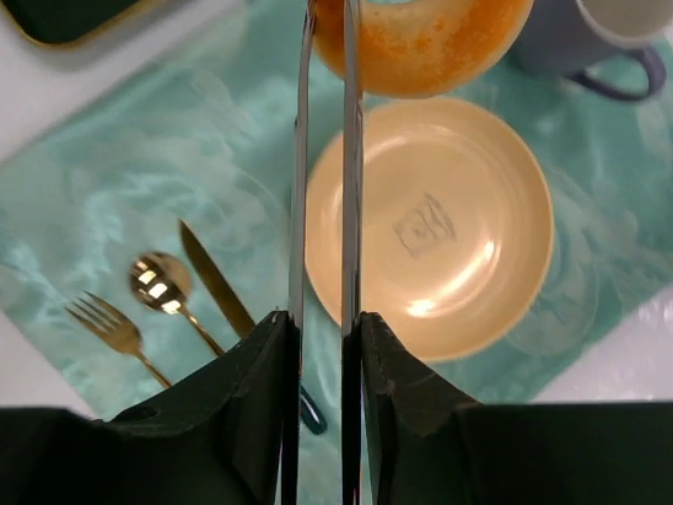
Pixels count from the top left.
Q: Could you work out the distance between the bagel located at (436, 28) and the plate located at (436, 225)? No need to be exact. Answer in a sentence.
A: The 3D distance between the bagel located at (436, 28) and the plate located at (436, 225) comes to 21 cm.
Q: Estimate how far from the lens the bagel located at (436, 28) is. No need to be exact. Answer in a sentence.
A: From the lens, the bagel located at (436, 28) is about 19 cm away.
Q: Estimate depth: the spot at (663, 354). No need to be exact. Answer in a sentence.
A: The estimated depth of the spot at (663, 354) from the camera is 43 cm.
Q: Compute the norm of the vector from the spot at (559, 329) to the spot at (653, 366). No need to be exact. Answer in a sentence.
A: The segment joining the spot at (559, 329) and the spot at (653, 366) has a length of 11 cm.
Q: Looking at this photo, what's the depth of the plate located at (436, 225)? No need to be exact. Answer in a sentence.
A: The depth at the plate located at (436, 225) is 39 cm.
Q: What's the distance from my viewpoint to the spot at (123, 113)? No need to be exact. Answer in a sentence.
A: The distance between the lens and the spot at (123, 113) is 34 cm.
